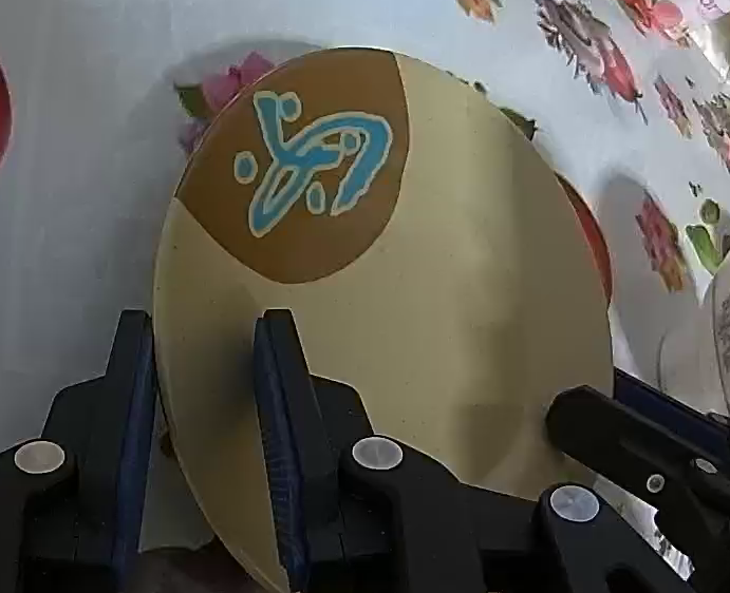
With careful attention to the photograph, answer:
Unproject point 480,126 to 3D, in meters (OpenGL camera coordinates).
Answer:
(0.036, 0.049, -0.190)

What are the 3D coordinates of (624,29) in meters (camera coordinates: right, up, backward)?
(0.206, 0.184, -0.433)

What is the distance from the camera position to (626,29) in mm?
436

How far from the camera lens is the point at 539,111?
28.0 cm

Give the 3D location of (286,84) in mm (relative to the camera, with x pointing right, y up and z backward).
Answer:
(-17, 49, -145)

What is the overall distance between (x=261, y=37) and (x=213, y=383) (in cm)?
11.2

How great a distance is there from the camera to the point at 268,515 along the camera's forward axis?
0.402 feet

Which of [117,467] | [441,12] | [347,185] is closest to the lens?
[117,467]

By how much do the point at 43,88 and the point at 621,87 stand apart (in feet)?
1.138

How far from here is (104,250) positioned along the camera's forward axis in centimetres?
13.2

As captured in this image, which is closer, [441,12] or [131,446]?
[131,446]

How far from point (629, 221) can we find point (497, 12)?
121mm

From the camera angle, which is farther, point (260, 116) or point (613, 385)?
point (613, 385)

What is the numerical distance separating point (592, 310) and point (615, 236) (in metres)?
0.102

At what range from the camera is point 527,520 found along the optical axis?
0.272ft

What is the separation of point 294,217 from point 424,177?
0.157ft

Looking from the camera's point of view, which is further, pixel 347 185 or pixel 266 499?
pixel 347 185

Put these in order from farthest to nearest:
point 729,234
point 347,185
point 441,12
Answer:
point 729,234, point 441,12, point 347,185

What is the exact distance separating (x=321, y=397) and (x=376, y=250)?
73 mm

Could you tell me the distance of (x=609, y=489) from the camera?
0.230 meters

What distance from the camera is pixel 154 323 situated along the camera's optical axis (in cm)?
11.3

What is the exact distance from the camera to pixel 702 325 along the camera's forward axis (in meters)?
0.261

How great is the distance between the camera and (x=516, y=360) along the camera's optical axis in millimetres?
190
